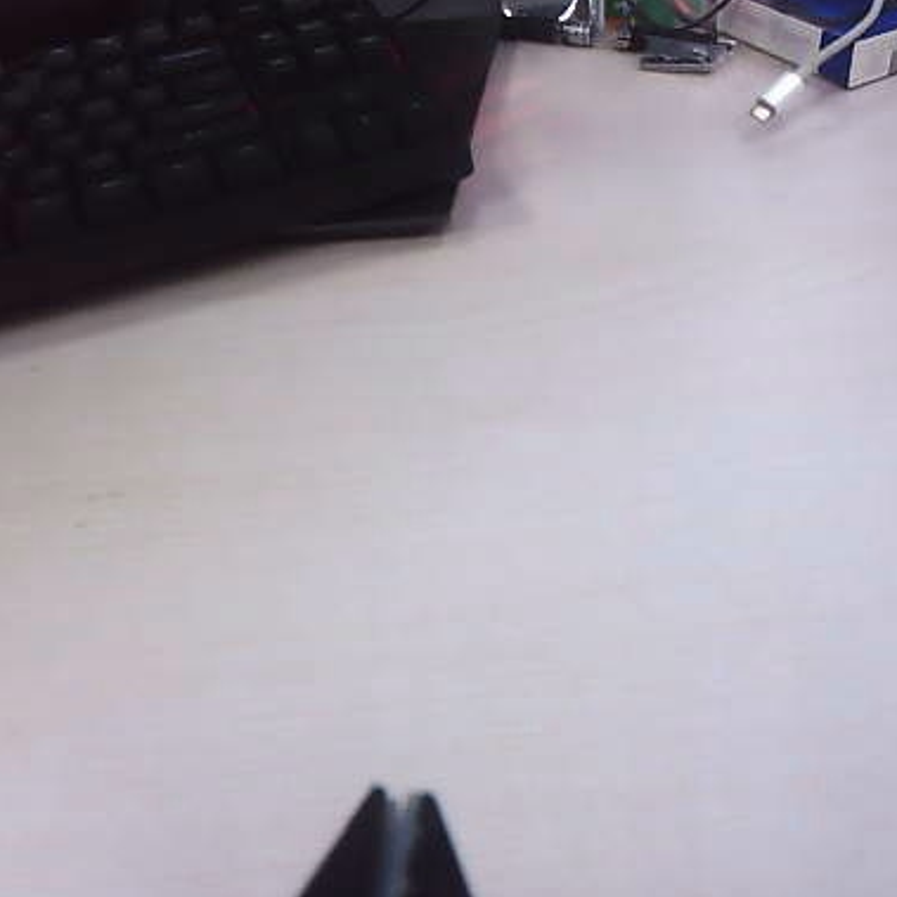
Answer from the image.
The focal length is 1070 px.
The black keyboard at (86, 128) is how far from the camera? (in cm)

~40.7 centimeters

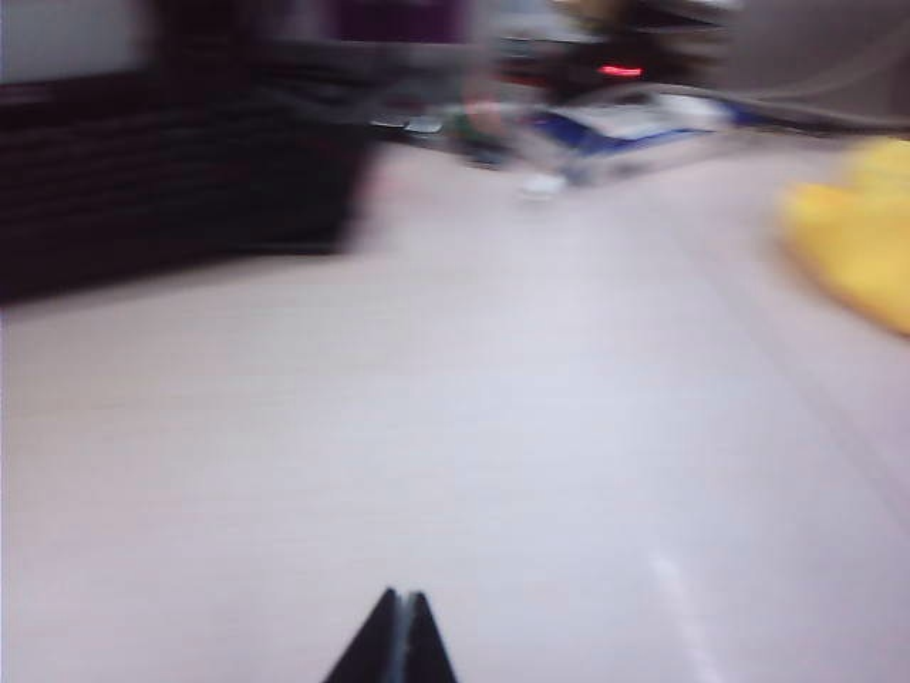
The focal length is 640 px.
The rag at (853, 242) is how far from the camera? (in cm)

~37.7 centimeters

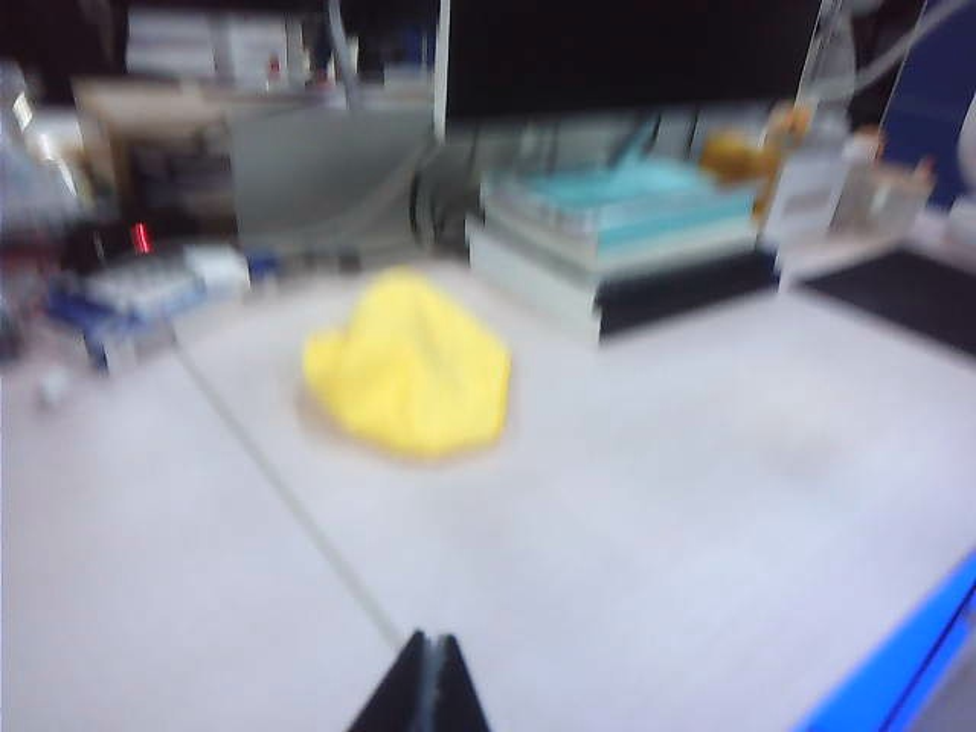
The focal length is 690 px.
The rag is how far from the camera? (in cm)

~48.9 centimeters

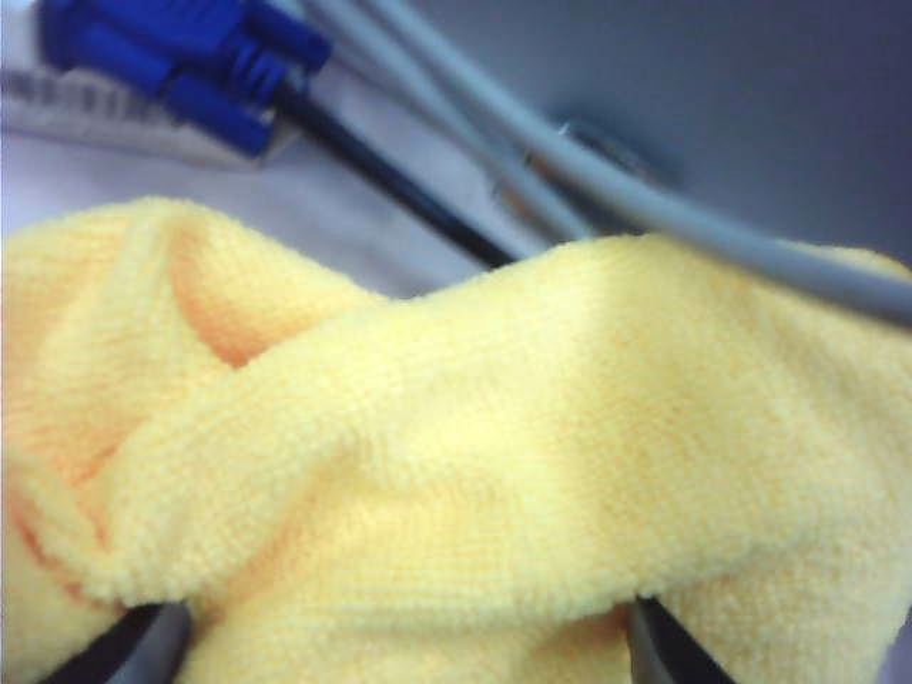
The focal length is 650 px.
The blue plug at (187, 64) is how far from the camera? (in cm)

~11.2 centimeters

